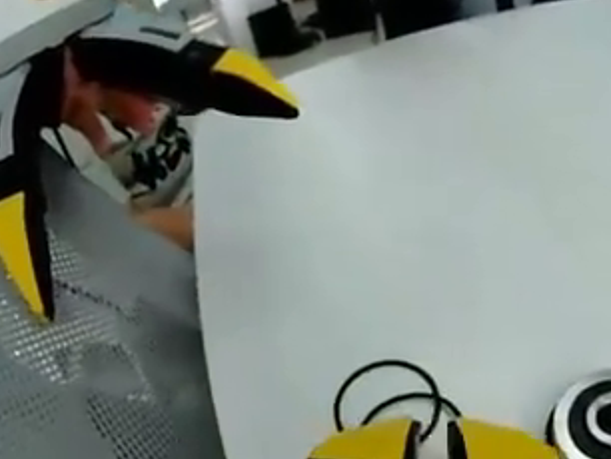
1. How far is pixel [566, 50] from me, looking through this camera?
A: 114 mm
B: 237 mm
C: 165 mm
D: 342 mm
D
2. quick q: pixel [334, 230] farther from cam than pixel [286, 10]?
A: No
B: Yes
A
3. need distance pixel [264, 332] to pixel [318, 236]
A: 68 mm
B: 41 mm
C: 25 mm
A
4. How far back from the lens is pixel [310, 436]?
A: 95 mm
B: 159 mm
B
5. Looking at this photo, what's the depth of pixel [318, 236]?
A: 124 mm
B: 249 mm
B
